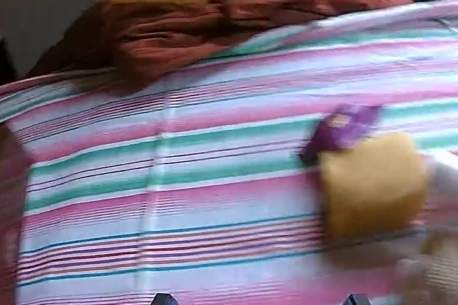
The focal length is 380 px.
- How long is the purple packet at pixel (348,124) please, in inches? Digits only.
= 2.9
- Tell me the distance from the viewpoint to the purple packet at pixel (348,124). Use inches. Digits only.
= 10.4
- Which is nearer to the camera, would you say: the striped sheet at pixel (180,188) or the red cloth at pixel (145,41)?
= striped sheet
